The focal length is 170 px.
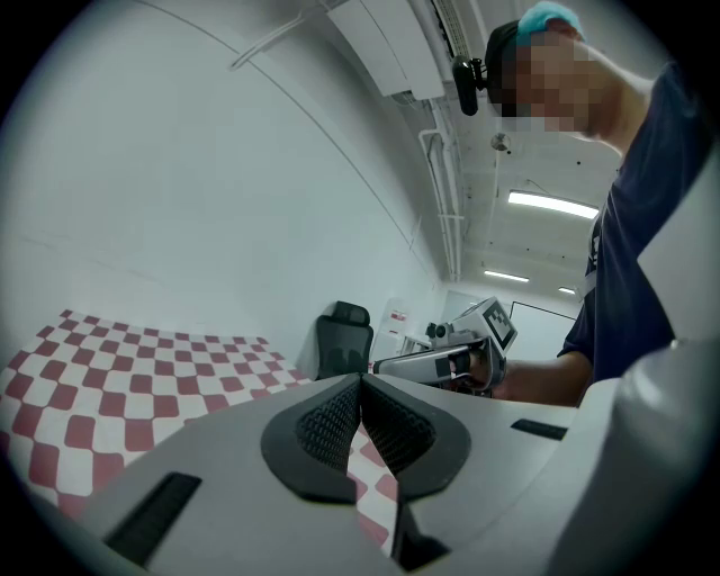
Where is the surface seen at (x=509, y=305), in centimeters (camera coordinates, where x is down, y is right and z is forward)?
(48.7, 419.4, 384.7)

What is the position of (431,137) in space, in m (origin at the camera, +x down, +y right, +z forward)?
(-1.606, 0.767, 1.377)

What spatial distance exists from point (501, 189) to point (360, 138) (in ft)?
8.722

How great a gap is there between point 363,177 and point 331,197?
1.447 ft

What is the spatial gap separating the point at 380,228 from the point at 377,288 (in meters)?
0.637

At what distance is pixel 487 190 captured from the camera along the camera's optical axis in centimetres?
241.7

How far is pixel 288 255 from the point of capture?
3.086 feet

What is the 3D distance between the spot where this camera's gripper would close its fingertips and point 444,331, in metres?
0.160

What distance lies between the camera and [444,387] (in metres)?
0.162

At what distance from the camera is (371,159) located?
4.318 feet

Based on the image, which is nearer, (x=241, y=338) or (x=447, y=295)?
(x=241, y=338)

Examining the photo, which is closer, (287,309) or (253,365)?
(253,365)

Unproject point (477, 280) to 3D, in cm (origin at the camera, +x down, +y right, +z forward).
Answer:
(-22.4, 354.7, 450.3)

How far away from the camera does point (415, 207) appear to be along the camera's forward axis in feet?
7.427

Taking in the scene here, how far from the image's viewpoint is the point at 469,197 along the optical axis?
279.7 centimetres

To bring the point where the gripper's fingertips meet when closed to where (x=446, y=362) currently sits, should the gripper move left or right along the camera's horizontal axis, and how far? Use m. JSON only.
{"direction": "right", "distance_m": 0.084}

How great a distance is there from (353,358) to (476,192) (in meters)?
3.544

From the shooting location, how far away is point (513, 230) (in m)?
2.924

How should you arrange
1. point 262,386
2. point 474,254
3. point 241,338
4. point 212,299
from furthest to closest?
1. point 474,254
2. point 241,338
3. point 212,299
4. point 262,386

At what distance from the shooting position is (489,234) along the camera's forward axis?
3.471 m

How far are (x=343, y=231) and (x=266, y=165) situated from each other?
2.284 feet

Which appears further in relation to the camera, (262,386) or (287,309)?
(287,309)

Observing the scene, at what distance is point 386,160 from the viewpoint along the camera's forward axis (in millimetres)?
1489

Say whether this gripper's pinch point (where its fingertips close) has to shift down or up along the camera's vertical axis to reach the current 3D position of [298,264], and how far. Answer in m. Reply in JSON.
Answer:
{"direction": "up", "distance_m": 0.197}

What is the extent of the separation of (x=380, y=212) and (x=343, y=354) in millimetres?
1365

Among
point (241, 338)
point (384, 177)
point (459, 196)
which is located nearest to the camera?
point (241, 338)

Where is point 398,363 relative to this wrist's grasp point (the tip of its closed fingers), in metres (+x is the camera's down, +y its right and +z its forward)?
(0.024, 0.032, 0.051)
